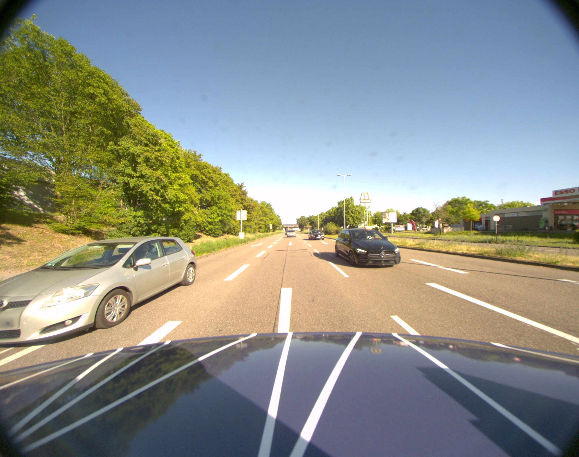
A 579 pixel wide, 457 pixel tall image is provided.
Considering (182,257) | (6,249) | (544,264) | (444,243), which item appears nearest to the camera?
(182,257)

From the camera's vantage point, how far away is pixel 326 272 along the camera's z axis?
25.5 ft

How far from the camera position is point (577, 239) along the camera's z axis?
61.0ft

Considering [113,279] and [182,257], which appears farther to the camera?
[182,257]

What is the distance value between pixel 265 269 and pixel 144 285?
5043 millimetres

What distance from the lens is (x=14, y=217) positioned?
11128 millimetres

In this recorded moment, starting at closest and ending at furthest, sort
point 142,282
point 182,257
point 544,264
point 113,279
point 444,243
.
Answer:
point 113,279
point 142,282
point 182,257
point 544,264
point 444,243

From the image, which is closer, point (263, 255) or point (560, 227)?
point (263, 255)

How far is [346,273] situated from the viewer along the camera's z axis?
7.56 meters

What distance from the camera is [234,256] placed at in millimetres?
13683

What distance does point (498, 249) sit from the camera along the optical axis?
353 inches

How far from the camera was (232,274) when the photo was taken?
8.03 meters

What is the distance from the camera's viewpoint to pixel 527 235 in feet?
88.2

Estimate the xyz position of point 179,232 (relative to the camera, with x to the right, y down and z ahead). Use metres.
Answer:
(-9.96, 0.19, 18.29)

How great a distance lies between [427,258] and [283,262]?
741 cm

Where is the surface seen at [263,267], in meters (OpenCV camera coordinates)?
(-1.22, 1.66, 9.19)

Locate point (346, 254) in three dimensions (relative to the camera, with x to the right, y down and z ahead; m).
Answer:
(2.48, 1.06, 8.98)

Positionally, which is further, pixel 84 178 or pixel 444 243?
pixel 84 178

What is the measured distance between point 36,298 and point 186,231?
1705 cm

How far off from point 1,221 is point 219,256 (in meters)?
10.5

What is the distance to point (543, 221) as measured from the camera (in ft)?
108

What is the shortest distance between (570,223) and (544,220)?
530 cm

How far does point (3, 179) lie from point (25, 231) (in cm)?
275
